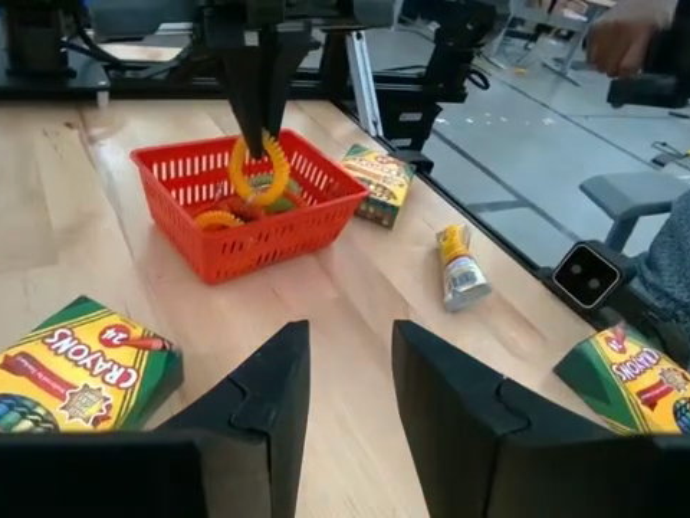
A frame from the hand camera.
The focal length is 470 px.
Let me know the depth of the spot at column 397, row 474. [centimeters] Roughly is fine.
25cm.
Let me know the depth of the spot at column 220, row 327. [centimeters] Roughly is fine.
30cm.
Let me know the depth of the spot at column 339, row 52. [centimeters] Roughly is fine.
63cm.
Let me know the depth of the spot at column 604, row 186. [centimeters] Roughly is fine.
83cm.
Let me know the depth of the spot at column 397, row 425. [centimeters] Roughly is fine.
28cm.
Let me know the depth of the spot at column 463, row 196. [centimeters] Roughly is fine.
247cm.
